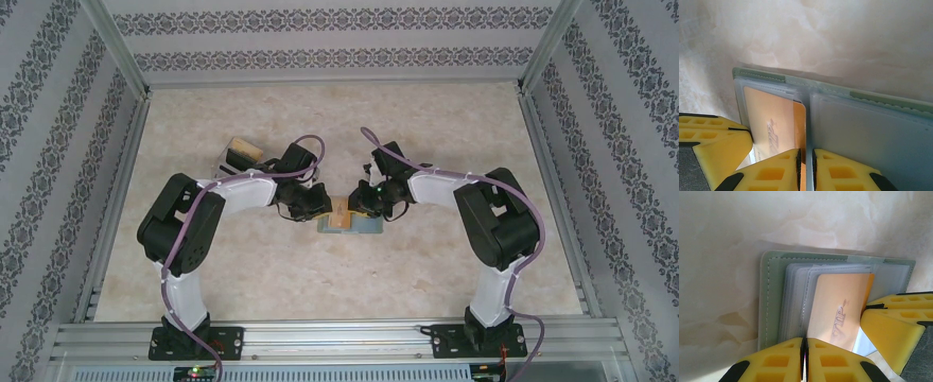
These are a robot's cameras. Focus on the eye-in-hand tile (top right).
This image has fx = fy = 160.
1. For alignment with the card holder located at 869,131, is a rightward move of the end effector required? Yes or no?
yes
